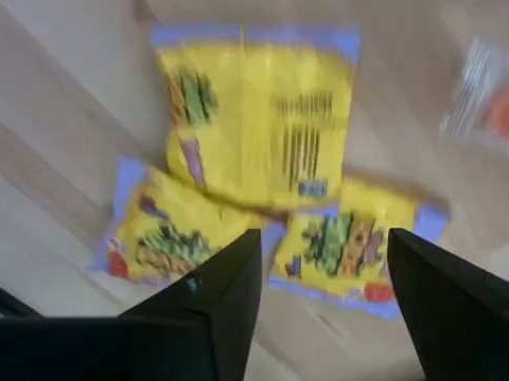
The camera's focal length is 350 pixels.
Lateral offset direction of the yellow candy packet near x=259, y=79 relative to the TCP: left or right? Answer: left
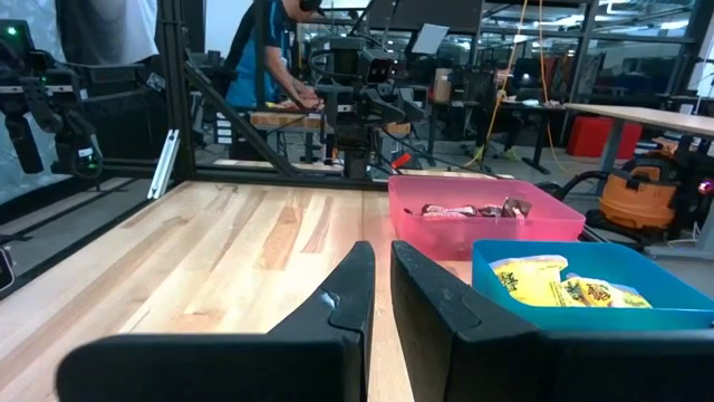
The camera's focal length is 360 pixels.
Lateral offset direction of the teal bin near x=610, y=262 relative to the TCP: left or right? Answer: right
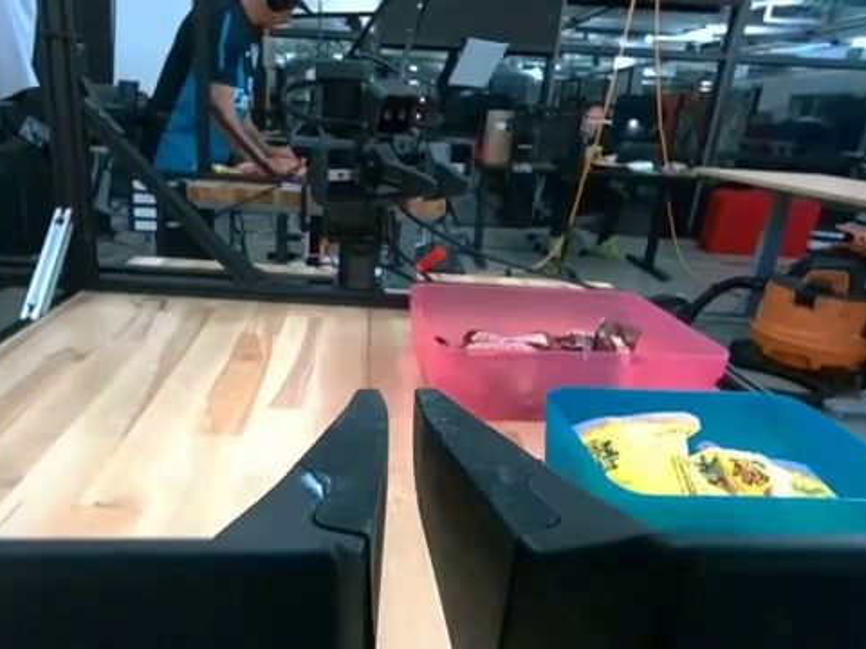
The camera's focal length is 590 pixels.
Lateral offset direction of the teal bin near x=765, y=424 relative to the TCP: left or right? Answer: right
